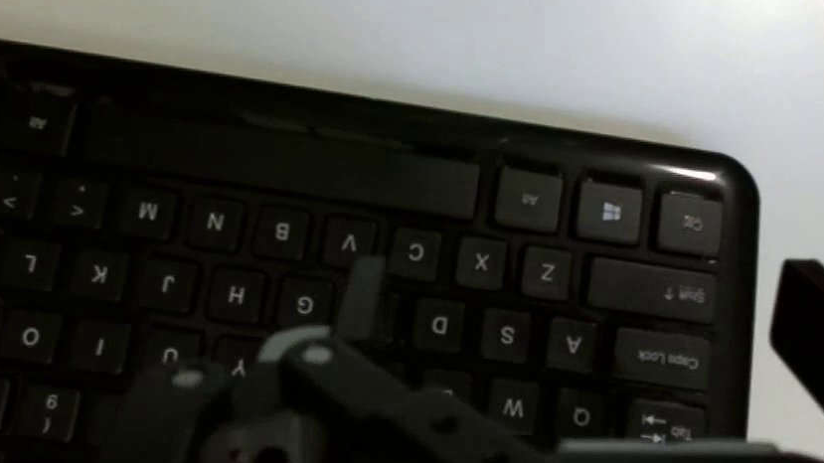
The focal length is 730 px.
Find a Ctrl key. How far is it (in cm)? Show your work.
Location: (690, 223)
Endpoints: (658, 220), (721, 227)
Size in pixels = √((721 - 658)² + (227 - 220)²) = 63 px
Physical size ≈ 1.9 cm
Depth = focal length · physical size / size in pixels = 730 · 1.9 / 63 = 22.0 cm
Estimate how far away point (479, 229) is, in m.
0.21
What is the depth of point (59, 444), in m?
0.20
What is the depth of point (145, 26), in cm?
22.7
